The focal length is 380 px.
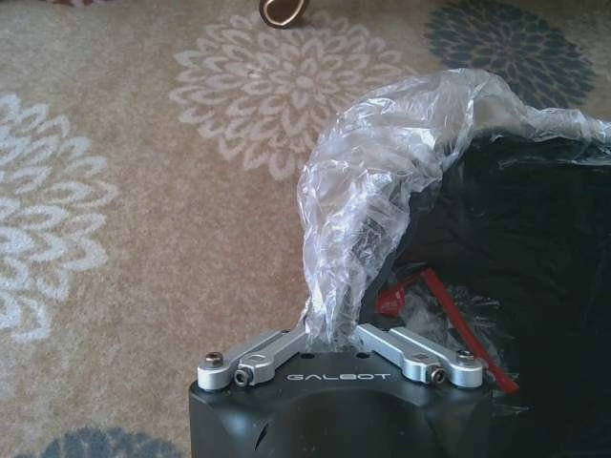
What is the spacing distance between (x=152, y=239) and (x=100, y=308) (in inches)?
4.04

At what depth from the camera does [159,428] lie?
39.0cm

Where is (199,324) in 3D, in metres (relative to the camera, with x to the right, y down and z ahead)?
(-0.128, 0.107, 0.447)

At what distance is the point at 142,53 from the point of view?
2.131 feet

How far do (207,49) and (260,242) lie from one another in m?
0.405

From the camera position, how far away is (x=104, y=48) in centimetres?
64.2

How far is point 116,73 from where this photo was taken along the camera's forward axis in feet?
2.029

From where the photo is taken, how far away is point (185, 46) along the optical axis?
67.5cm

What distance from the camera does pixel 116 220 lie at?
1.619ft

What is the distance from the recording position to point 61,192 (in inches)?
19.74

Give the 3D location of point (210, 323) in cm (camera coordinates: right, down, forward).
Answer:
(-11.5, 10.7, 44.9)

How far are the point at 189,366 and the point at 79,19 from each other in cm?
65.0

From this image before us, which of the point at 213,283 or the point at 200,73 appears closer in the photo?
the point at 213,283

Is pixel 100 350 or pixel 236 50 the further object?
pixel 236 50

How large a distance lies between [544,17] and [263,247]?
912 millimetres

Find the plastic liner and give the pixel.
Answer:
[383, 180]

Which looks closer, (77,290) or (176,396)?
(176,396)

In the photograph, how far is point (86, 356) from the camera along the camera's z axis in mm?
412
